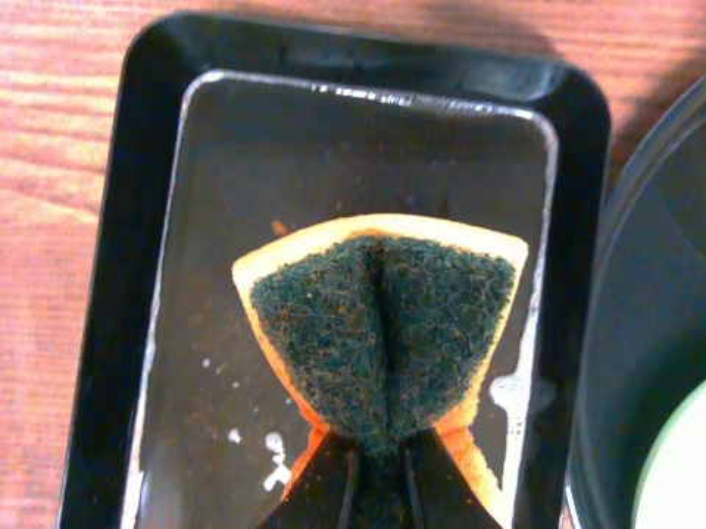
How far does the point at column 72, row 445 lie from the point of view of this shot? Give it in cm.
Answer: 18.2 cm
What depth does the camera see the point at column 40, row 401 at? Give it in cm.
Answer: 22.5 cm
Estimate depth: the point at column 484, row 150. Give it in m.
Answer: 0.212 m
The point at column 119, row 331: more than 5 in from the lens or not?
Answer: yes
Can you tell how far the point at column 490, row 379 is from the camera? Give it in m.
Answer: 0.210 m
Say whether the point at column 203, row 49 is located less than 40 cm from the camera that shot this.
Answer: yes
